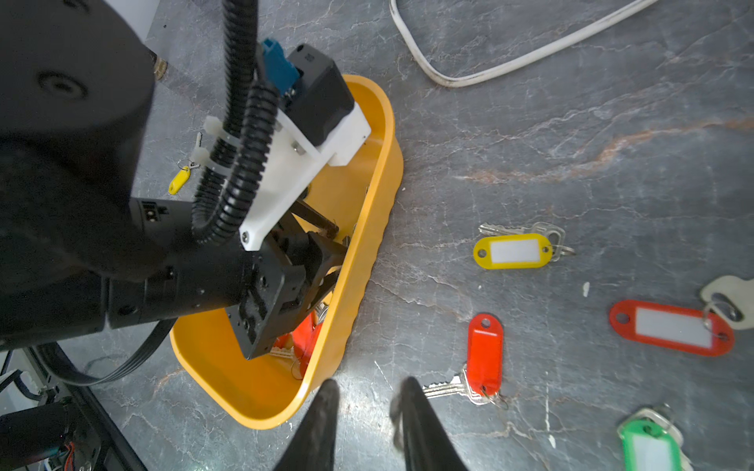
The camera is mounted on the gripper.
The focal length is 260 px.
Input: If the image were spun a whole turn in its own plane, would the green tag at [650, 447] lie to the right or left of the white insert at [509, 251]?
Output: Right.
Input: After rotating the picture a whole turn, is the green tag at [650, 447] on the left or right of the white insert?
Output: Right.
